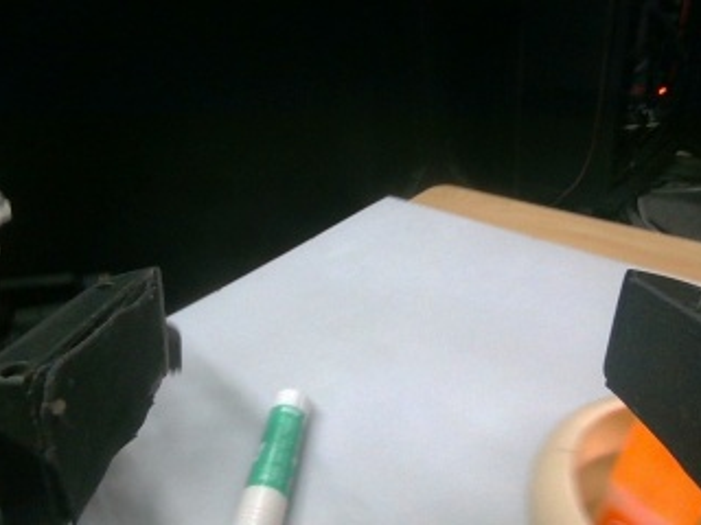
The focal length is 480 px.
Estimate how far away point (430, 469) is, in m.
0.275
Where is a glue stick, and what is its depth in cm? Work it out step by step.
Pixel: (272, 453)
Edge pixels: (258, 455), (298, 466)
Size in pixels = √((298 - 258)² + (466 - 455)²) = 41 px
True size ≈ 2.4 cm
Depth = focal length · true size / size in pixels = 480 · 2.4 / 41 = 28.1 cm
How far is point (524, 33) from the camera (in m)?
1.266
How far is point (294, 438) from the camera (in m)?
0.287
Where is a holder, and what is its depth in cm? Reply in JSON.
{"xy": [579, 464], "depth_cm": 16.2}
